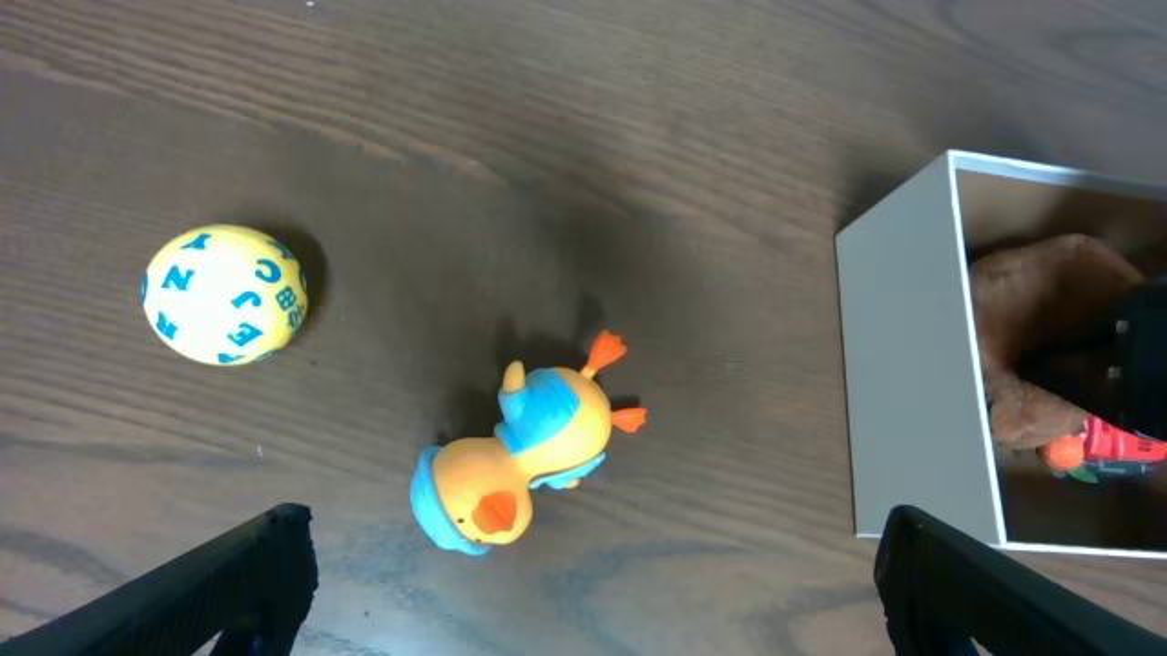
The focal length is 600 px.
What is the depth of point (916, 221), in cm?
30.6
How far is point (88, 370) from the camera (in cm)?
28.5
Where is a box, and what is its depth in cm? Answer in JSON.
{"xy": [981, 201], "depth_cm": 32.4}
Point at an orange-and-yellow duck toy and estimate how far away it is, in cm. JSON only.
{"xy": [476, 476], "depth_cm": 25.7}
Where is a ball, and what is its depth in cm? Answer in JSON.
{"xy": [225, 297], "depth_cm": 24.9}
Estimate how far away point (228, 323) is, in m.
0.252
